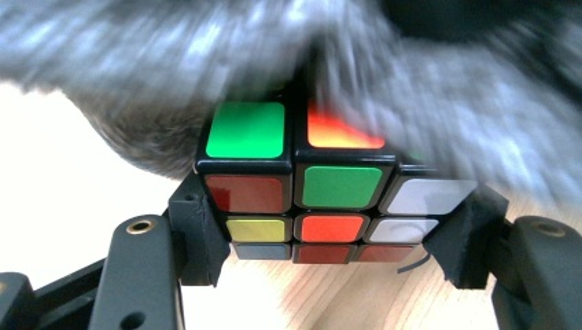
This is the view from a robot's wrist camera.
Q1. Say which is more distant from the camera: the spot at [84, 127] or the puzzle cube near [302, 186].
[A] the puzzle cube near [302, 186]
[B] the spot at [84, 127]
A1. B

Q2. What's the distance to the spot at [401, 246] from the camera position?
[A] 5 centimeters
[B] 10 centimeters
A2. B

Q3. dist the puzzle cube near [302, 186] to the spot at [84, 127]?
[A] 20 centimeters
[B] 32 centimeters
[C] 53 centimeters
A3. A

